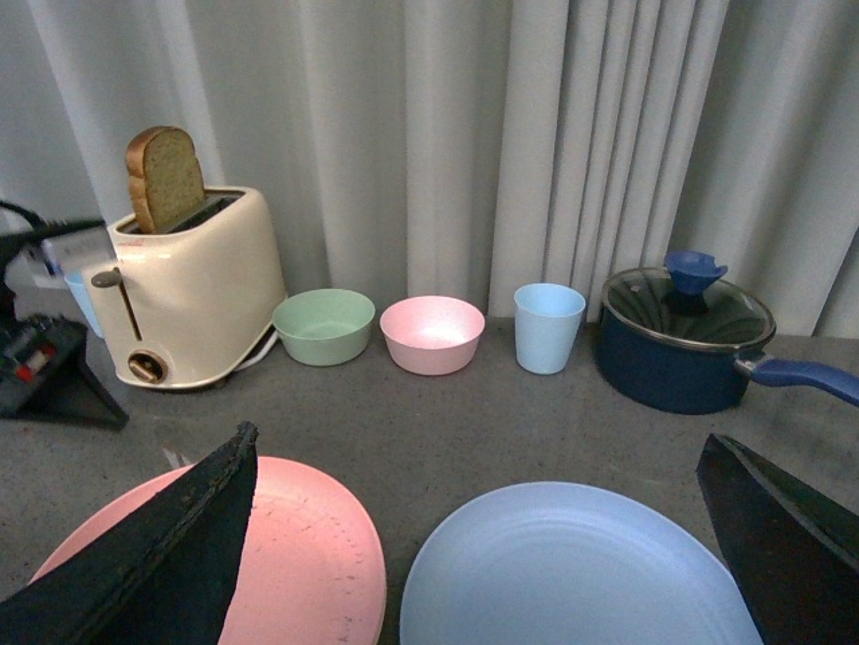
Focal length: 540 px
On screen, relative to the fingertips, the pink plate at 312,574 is lower.
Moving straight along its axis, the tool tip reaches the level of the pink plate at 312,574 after 15.7 cm.
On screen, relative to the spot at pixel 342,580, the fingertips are higher.
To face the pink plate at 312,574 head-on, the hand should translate 9.0 cm to the left and 26.0 cm down.
